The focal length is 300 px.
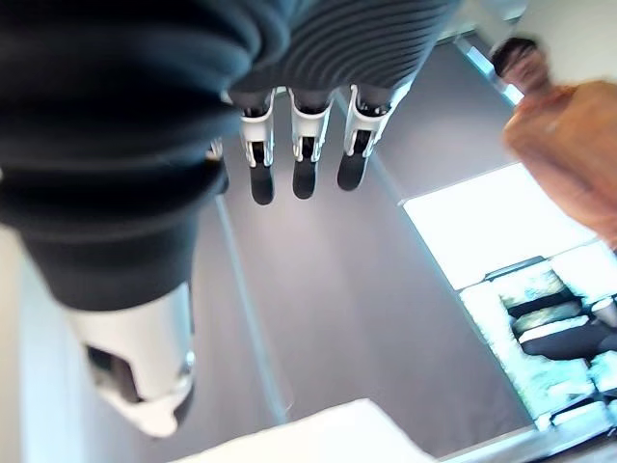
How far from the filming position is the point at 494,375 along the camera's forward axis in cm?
132.9

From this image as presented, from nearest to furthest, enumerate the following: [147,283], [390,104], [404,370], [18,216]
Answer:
[18,216]
[147,283]
[390,104]
[404,370]

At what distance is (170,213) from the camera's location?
6.5 cm

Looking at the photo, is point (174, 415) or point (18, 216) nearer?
point (18, 216)

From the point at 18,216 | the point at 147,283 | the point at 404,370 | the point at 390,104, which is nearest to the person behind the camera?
the point at 18,216

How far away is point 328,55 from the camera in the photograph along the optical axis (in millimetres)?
84

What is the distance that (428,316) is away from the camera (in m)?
1.437

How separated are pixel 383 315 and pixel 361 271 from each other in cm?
24.2

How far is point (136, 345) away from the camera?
93mm

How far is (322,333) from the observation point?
144.0 centimetres

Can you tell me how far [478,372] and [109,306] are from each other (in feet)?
5.243

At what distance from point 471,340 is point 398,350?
0.339 metres

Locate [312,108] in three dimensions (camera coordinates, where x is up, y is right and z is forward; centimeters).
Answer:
(7.6, 0.6, 16.4)

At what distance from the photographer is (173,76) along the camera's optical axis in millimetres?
53

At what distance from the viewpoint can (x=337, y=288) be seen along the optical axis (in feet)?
4.976

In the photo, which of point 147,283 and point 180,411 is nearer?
point 147,283

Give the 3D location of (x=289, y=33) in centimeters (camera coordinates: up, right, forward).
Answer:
(5.1, -0.3, 7.1)

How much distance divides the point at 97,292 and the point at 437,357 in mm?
1529

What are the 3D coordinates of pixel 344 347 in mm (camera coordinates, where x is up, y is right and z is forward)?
(-461, 200, 1406)

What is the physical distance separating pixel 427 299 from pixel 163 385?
1525mm

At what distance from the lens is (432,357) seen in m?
1.369

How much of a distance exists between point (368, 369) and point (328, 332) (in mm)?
242

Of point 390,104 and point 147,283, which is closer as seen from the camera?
point 147,283
